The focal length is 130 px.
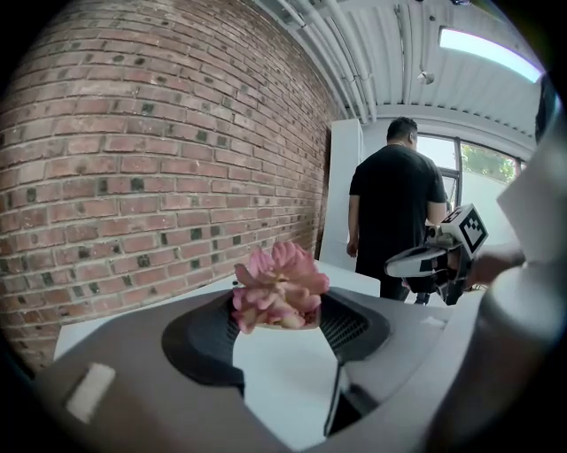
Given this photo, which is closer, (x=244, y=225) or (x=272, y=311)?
(x=272, y=311)

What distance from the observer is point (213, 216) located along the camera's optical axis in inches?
18.91

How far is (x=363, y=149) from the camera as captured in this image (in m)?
1.292

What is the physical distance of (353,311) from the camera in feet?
0.180

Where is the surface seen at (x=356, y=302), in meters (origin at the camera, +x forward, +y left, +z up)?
(0.060, -0.040, -0.041)

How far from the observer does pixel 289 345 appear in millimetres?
289

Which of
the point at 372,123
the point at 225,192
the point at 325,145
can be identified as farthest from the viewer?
the point at 372,123

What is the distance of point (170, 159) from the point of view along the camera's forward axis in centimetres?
32.1

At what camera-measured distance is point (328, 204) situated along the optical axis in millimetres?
1245

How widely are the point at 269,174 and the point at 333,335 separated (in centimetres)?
70.4

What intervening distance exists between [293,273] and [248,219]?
1.866ft

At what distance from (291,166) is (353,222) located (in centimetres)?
56.5

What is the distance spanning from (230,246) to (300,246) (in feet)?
2.197

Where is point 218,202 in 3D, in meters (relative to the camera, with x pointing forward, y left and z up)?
(0.488, 0.245, 0.091)

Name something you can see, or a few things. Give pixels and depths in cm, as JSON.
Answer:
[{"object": "flowers", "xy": [279, 296], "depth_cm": 7.5}]

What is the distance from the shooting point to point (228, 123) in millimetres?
436

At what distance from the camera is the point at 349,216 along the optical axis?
894mm

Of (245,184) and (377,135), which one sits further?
(377,135)
